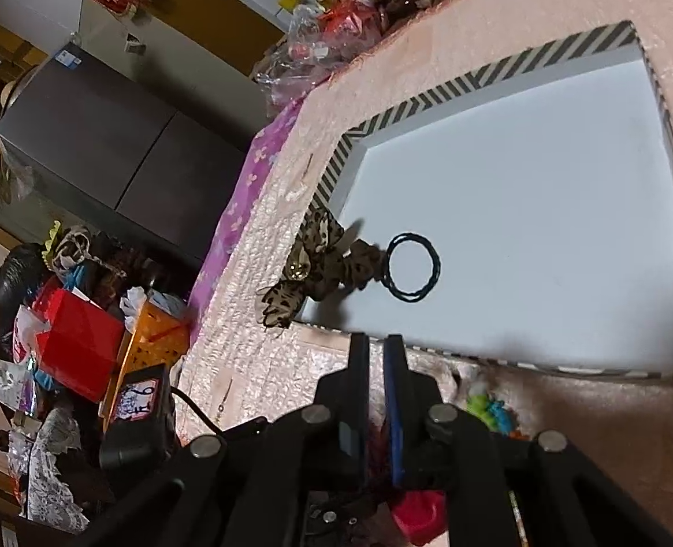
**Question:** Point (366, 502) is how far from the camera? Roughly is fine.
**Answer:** 0.16 m.

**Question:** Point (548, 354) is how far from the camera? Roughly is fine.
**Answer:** 0.15 m.

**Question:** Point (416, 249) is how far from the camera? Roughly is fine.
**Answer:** 0.27 m.

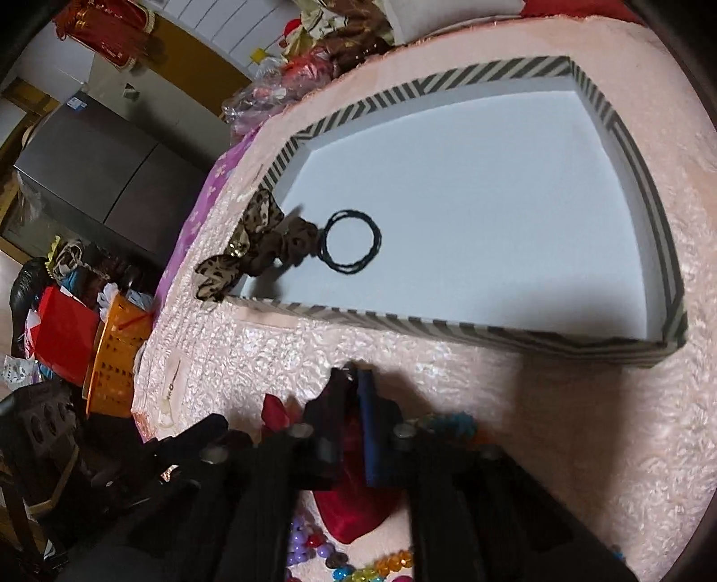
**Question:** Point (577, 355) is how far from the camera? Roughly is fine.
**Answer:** 0.07 m.

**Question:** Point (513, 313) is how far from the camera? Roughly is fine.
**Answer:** 0.11 m.

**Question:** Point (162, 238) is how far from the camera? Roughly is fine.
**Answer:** 1.10 m.

